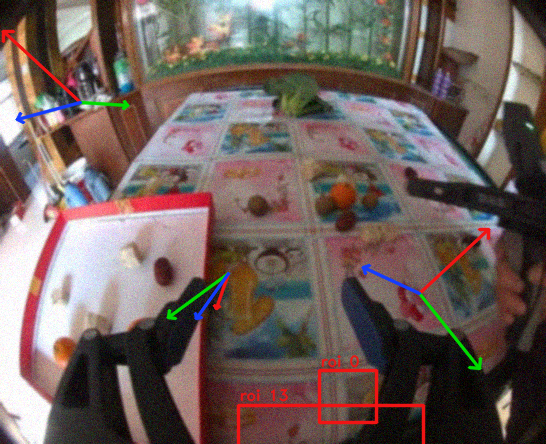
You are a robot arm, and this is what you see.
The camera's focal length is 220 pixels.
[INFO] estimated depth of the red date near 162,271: 17.4 centimetres
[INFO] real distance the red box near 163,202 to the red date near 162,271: 9.1 centimetres
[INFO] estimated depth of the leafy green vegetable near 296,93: 40.4 centimetres
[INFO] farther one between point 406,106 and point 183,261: point 406,106
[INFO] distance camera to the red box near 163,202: 22.8 centimetres
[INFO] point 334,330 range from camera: 16.7 centimetres
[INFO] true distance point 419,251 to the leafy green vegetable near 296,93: 38.3 centimetres
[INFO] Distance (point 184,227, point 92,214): 15.4 centimetres
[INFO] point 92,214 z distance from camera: 22.4 centimetres
